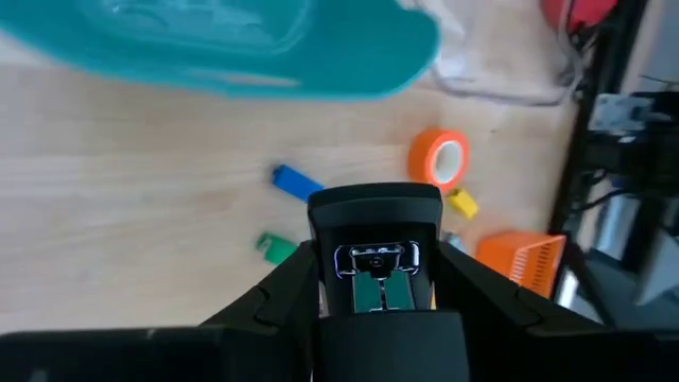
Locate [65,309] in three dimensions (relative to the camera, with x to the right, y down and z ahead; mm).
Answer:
(-180, 74, 221)

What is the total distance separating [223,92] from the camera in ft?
0.764

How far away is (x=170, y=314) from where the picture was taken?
259mm

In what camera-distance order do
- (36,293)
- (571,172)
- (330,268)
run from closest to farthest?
(330,268) → (36,293) → (571,172)

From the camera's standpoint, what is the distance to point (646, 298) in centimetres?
73.1

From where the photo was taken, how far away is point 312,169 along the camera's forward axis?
11.30 inches

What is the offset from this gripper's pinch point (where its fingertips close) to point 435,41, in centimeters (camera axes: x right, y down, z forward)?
(3.5, -9.3, 5.5)

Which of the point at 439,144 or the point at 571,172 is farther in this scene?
the point at 571,172

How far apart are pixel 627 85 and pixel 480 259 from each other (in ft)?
1.154

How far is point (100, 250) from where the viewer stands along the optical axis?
22.1cm

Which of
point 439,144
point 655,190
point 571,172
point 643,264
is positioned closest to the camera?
point 439,144

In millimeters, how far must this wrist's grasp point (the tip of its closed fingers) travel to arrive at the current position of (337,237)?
20

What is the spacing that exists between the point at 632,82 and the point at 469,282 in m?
0.633

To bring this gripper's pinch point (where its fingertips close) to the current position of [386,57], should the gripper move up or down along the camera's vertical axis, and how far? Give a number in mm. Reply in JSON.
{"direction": "up", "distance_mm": 89}

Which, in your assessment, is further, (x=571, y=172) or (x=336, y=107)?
(x=571, y=172)

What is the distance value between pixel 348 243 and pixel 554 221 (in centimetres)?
54.6

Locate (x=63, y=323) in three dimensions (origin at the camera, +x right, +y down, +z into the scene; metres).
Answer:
(-0.183, 0.084, 0.223)

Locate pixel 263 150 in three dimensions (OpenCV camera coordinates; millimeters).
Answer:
(-59, -34, 260)

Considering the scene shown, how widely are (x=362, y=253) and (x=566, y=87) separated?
48.2 cm

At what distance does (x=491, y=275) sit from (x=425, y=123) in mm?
277

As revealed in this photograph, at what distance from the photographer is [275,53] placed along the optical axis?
0.241 metres

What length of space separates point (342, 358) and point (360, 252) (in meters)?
0.029

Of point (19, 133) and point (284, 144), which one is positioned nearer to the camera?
point (19, 133)

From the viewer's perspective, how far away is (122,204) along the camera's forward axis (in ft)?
0.723

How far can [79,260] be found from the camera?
0.711 ft

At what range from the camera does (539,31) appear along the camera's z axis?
1.269 ft

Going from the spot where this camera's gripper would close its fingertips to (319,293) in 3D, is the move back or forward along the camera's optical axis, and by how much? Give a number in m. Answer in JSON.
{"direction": "back", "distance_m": 0.019}
